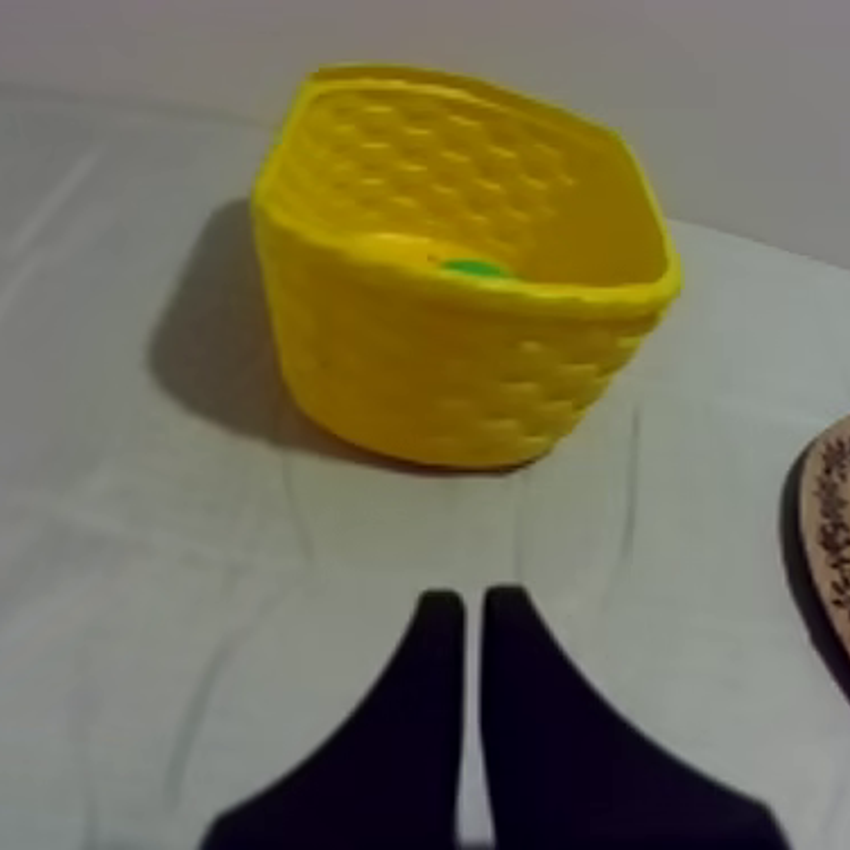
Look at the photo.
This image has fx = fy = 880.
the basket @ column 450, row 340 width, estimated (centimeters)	17
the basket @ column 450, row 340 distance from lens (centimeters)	34
